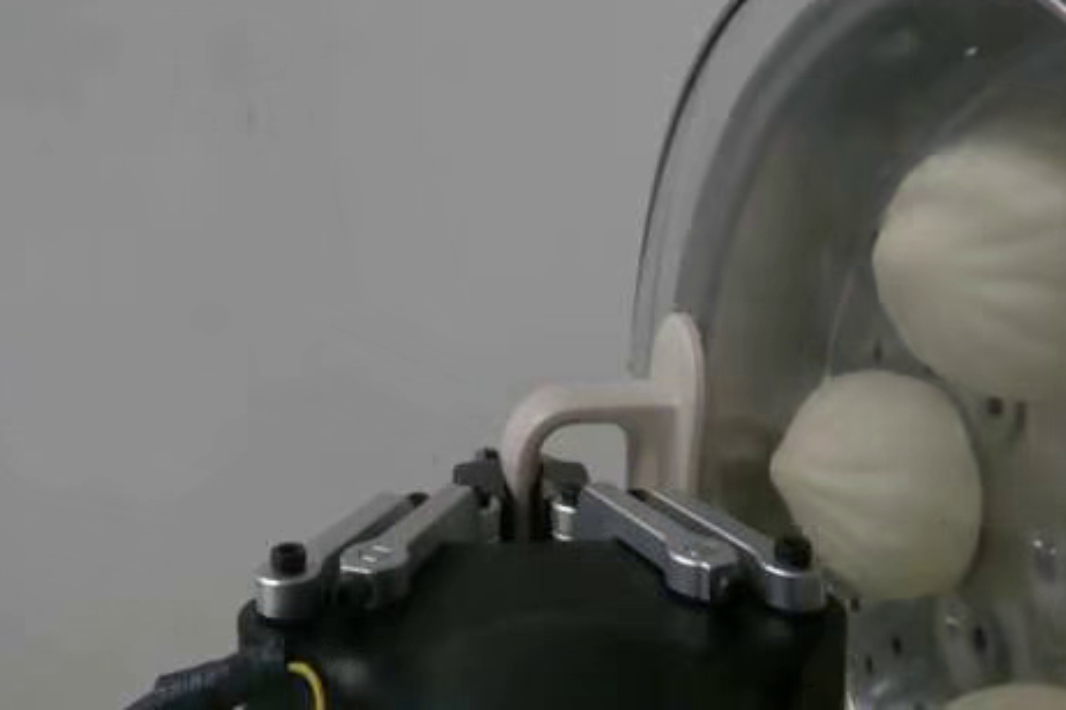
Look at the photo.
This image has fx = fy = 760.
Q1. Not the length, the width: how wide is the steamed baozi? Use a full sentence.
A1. The span of the steamed baozi from edge to edge is 0.061 m.

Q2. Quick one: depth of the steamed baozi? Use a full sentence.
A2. From the viewpoint of this photo, the steamed baozi is 0.237 m away.

